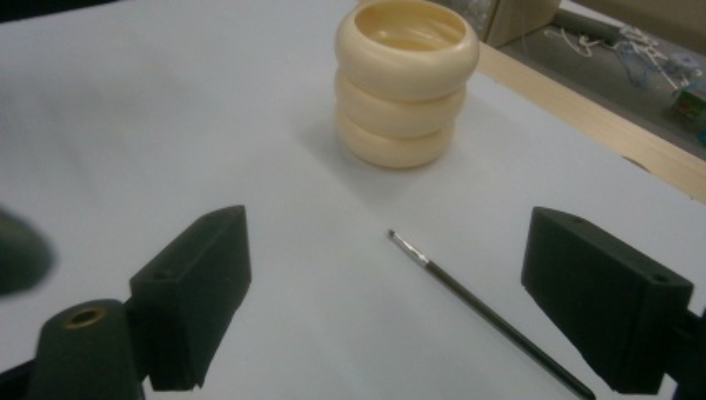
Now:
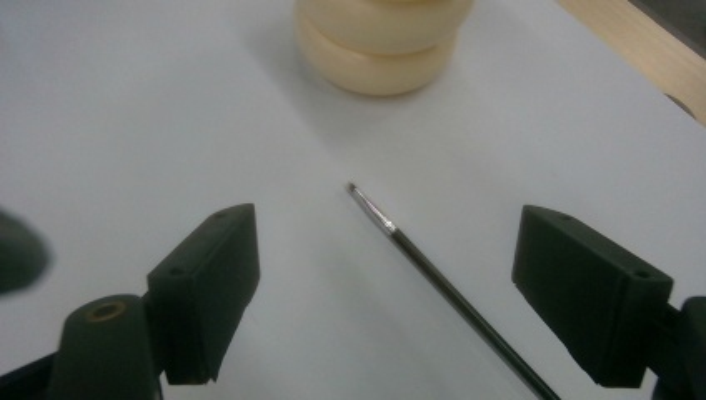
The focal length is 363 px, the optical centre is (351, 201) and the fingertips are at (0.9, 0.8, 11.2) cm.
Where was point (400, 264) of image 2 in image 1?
[436, 288]
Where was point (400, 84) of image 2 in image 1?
[417, 158]
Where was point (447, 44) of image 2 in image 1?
[448, 128]
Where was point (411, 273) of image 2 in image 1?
[446, 294]
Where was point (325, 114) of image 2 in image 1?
[362, 183]
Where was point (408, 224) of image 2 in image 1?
[438, 257]
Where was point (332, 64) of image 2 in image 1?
[366, 146]
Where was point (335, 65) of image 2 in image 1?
[368, 147]
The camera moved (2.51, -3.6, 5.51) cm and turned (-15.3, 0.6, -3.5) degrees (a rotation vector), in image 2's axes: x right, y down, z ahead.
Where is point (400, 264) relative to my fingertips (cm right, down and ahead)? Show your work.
In image 1: (436, 288)
Lens distortion: small
With the camera's turn undone = (436, 288) rotated by (15.3, -0.6, 3.5) degrees = (427, 194)
Shift in y = 194 - 264 = -70 px
Pixels from centre = 194 - 201 = -7 px
Depth = (focal length * move down - pixels from centre * move ahead) / shift = (363 * (-3.6) - (-7) * 5.51) / (-70) = (-1306.8 - (-38.57)) / (-70) = -1268.23 / (-70) = 18.1 cm
Right of the camera = (x - centre x) * depth / focal length = (400 - 351) * 18.1 / 363 = 2.4 cm
Down from the camera = (y - centre y) * depth / focal length = (264 - 201) * 18.1 / 363 = 3.1 cm
Offset = (right, down, depth) - fingertips = (2.4, 3.1, 18.1) - (0.9, 0.8, 11.2) = (1.5, 2.3, 6.9) cm
Between the fingers? no
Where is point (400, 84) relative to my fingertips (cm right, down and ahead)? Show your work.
In image 1: (417, 158)
Lens distortion: small, but the shift is too small to rely on once the turn is undone
Estimated depth ~ 20.9 cm
Right of the camera = (x - centre x) * depth / focal length = (400 - 351) * 20.9 / 363 = 2.8 cm
Down from the camera = (y - centre y) * depth / focal length = (84 - 201) * 20.9 / 363 = -6.7 cm
Offset = (right, down, depth) - fingertips = (2.8, -6.7, 20.9) - (0.9, 0.8, 11.2) = (1.9, -7.5, 9.7) cm
Between the fingers? no
